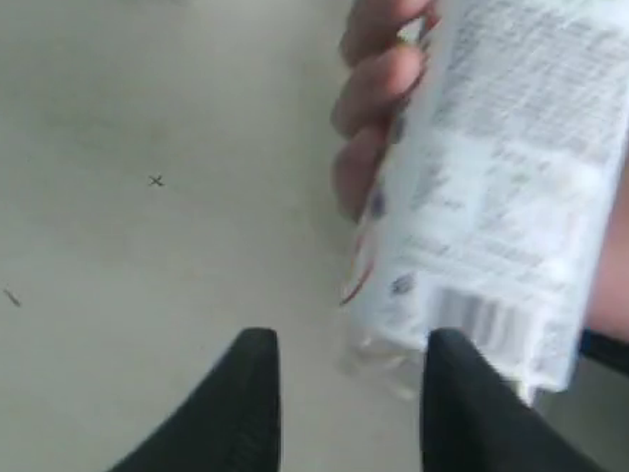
| distant one of pixel [260, 375], pixel [143, 311] | pixel [143, 311] |
| camera-to-pixel [94, 3] distance (m) | 0.461 |
| lens-to-pixel [20, 245] distance (m) | 0.435 |
| pixel [552, 447] depth value (m) | 0.083 |
| pixel [285, 158] camera range (m) | 0.431 |
| camera-to-pixel [80, 342] distance (m) | 0.421 |
